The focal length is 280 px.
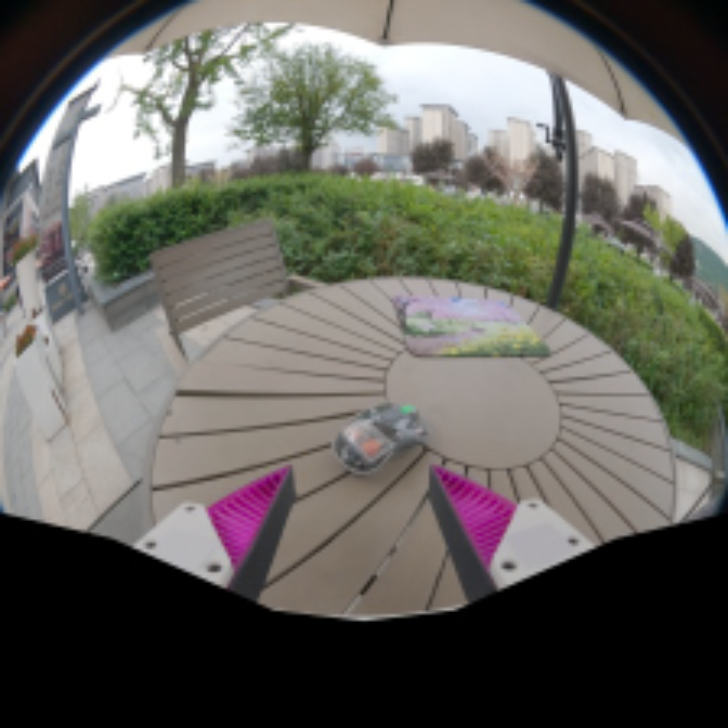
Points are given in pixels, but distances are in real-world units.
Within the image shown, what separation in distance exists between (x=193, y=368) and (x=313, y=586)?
34.1cm

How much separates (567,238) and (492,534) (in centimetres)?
106.2

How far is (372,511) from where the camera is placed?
0.734 ft

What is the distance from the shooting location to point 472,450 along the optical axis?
278 millimetres

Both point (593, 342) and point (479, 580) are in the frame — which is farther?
point (593, 342)

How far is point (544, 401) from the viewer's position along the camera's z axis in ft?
1.10

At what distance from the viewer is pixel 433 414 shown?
32.2 cm

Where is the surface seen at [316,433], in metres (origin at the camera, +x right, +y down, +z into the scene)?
(-0.051, 0.075, 0.294)

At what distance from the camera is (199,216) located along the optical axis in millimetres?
2641

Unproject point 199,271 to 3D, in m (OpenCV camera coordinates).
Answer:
(-0.558, -0.311, 0.812)

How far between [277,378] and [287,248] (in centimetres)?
224.8

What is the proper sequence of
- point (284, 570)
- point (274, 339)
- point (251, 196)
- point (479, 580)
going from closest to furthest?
point (479, 580), point (284, 570), point (274, 339), point (251, 196)

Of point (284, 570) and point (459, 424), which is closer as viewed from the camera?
point (284, 570)

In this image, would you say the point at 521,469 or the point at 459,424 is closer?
the point at 521,469

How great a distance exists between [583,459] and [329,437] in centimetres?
30.6

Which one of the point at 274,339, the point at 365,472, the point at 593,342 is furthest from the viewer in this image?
the point at 593,342

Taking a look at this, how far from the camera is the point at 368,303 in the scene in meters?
0.56

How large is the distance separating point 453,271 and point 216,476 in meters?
1.84

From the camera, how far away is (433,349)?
0.43 m

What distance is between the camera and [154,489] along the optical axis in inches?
8.31

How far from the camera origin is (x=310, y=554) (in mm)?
191

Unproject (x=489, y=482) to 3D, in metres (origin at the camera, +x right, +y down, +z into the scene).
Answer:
(0.125, 0.120, 0.248)

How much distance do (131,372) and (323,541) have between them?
7.034ft
